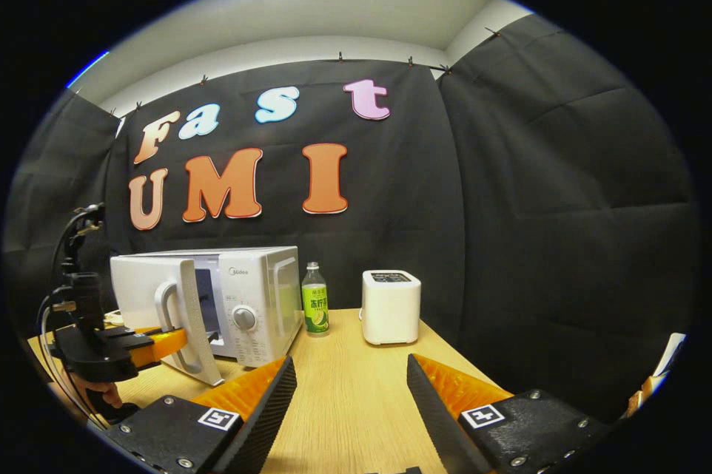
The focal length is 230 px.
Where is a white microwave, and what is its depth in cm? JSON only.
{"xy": [233, 302], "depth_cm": 35.9}
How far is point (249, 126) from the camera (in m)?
0.766
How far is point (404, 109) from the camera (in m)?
0.795
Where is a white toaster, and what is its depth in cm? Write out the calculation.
Pixel: (391, 286)
Edges: (362, 306), (420, 308)
Apparent size = sqrt((420 - 362)**2 + (308 - 306)**2) = 58 px
True size ~ 12.8 cm
Depth = focal length * true size / apparent size = 230 * 12.8 / 58 = 50.8 cm
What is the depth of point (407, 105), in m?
0.794
